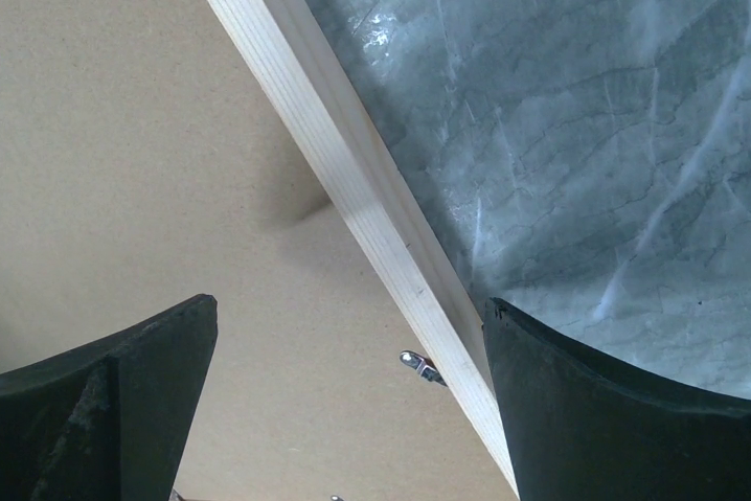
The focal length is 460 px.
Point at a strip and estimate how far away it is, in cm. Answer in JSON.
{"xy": [353, 188], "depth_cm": 13.9}
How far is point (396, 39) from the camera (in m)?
0.126
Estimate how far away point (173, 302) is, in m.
0.224
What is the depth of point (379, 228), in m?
0.142
